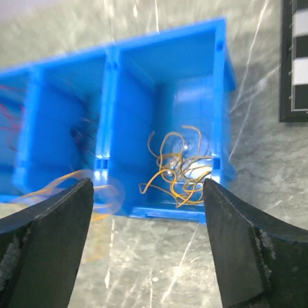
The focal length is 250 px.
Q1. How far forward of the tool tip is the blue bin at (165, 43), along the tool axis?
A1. It's 237mm.

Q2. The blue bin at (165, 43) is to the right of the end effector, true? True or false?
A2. true

